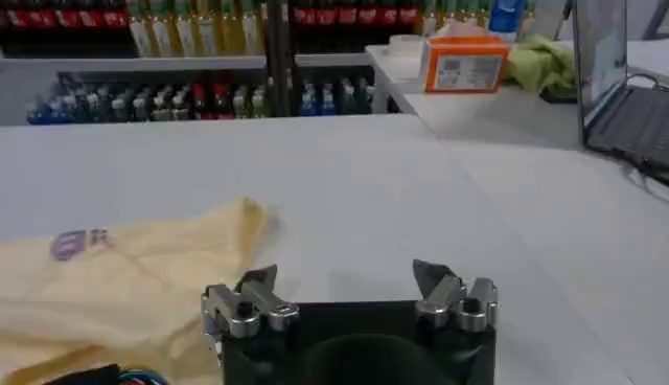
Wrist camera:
closer: the shirt located at (136, 282) or the spot at pixel (651, 20):
shirt located at (136, 282)
the spot at pixel (283, 135) depth (from camera) (mm):
515
estimated depth of the spot at pixel (320, 135) (mm):
517
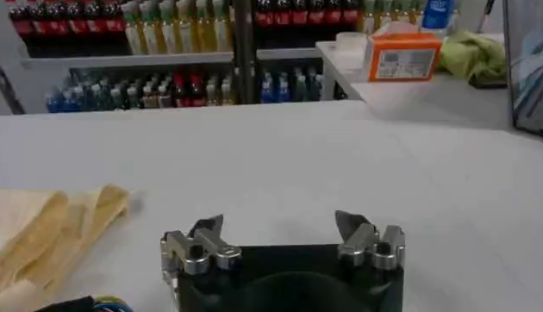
closer: the spot at pixel (479, 162) or the shirt located at (46, 234):
shirt located at (46, 234)
the spot at pixel (115, 81) depth (from camera) (mm):
1404
estimated depth of the spot at pixel (421, 145) (mm):
429
